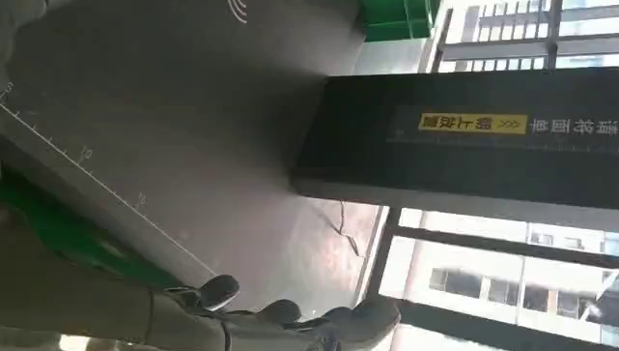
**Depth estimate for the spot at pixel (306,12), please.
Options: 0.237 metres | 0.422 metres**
0.422 metres

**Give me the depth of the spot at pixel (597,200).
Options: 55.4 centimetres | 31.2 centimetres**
31.2 centimetres

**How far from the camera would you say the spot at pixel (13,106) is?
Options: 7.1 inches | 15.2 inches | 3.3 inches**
7.1 inches

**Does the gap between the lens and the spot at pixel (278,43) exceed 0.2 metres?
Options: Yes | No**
Yes

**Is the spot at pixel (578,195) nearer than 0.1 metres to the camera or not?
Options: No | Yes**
No

